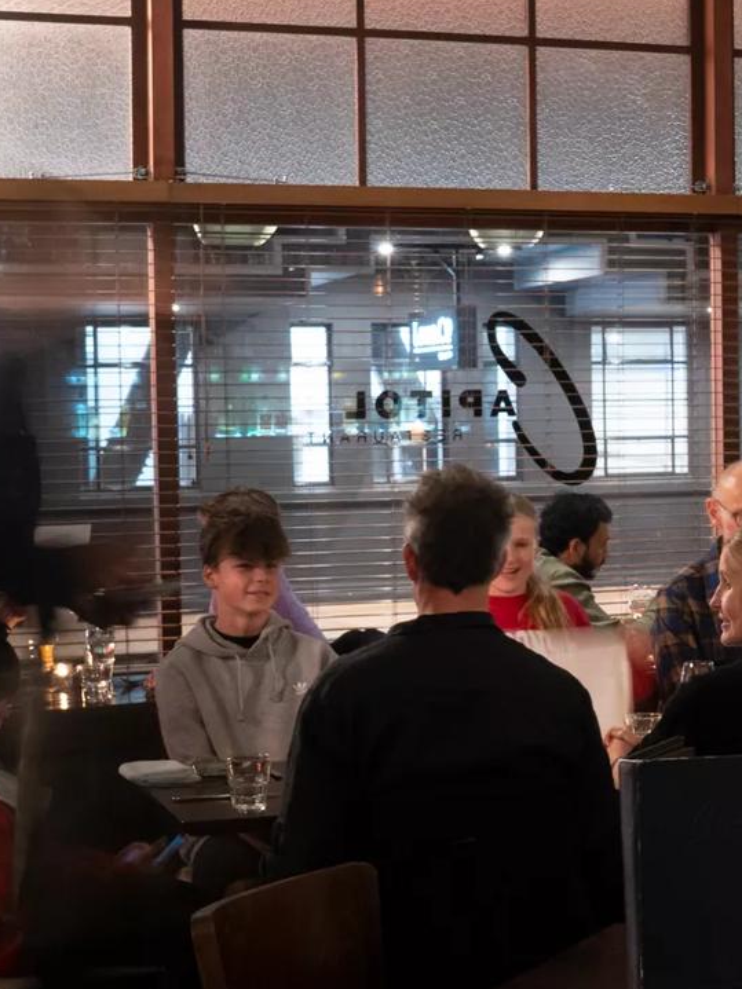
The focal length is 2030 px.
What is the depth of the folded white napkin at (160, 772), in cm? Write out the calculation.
Opposite edges: (121, 777), (198, 771)
Physical span ≈ 16.5 cm
Span in pixels = √((198 − 121)² + (777 − 771)²) = 77 px
Depth = focal length × physical span / span in pixels = 2030 × 16.5 / 77 = 435.0 cm
